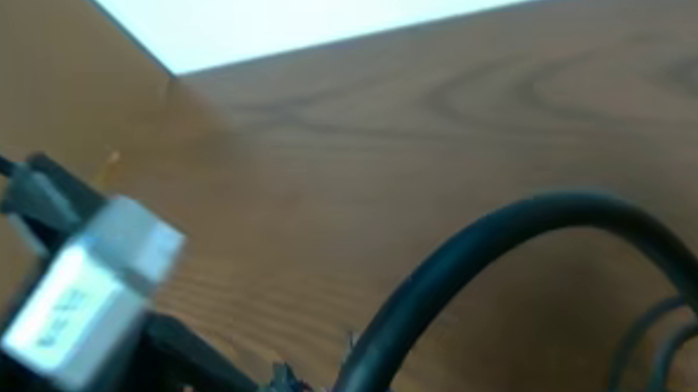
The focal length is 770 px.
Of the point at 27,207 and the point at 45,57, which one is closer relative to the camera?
the point at 27,207

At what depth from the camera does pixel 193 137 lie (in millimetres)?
873

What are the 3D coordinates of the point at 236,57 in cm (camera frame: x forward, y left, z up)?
(91.9, 13.9, 16.9)

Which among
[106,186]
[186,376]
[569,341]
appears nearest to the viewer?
[186,376]

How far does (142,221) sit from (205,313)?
17.42 inches

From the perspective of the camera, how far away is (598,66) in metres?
0.533

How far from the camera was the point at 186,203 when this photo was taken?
0.787 meters

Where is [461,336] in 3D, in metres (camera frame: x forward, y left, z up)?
(0.464, -0.066, -0.084)

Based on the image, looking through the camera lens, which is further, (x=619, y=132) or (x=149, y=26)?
(x=149, y=26)

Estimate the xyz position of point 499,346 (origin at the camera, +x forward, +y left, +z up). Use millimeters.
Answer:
(446, -85, -86)

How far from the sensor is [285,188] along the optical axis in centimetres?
68.8

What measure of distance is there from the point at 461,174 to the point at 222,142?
35.1 centimetres

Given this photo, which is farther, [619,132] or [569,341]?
[619,132]

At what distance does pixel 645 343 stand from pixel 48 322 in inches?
11.86

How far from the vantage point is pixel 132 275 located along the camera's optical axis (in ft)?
0.657

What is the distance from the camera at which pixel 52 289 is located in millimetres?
198

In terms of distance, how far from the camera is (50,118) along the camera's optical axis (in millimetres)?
925

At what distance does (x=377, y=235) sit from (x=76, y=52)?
569 millimetres

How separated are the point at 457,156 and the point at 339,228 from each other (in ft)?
0.356

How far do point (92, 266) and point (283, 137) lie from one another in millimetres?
554

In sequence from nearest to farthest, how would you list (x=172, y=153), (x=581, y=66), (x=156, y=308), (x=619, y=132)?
(x=619, y=132), (x=581, y=66), (x=156, y=308), (x=172, y=153)

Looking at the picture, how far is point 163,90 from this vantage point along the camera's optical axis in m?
1.032

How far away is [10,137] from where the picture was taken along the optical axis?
892 millimetres
